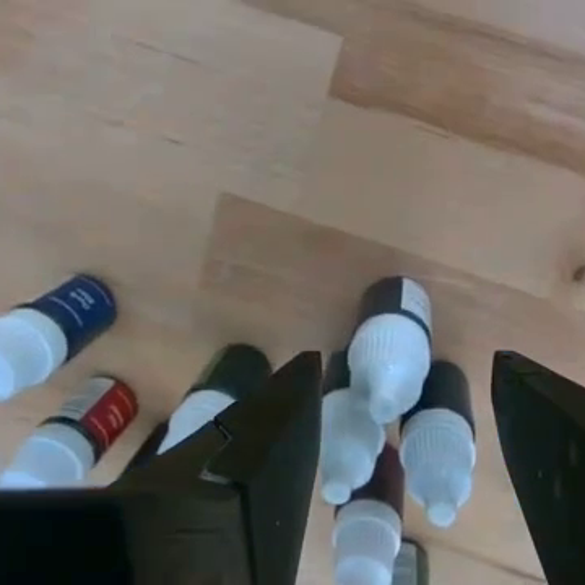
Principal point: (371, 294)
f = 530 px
### quick one: x, y, z of the small bottle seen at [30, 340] from the camera in mm? axes x right, y up, z backward.
[-77, -12, -119]

